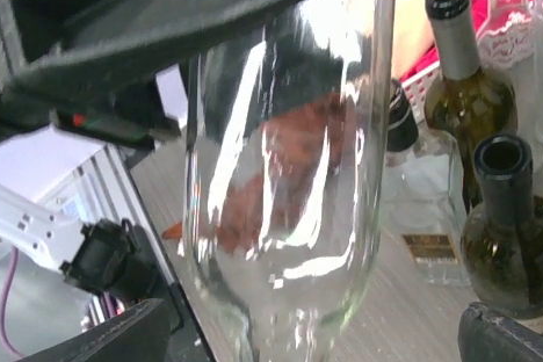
**Question:** Which side of the photo is the dark green bottle at x=471, y=109 on, right or left?
**Answer:** right

**Question:** Which way should the gripper move sideways to bump into the dark green bottle at x=471, y=109, right or left, from the camera's view?
**Answer:** right

